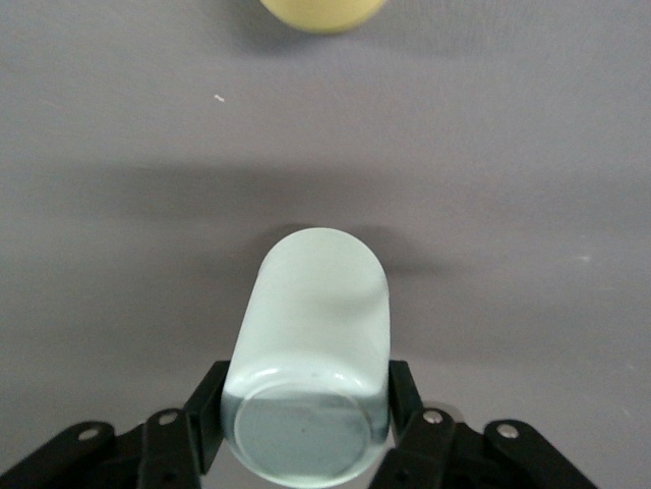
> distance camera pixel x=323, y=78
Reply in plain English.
The distance from the camera to pixel x=323, y=78 is 196 mm.
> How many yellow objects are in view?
Just one
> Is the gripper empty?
No, it is holding a pale, rounded object.
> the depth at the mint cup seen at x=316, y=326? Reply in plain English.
Measured from the camera, the mint cup seen at x=316, y=326 is 131 mm away.
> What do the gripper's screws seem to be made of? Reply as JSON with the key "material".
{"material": "metal"}
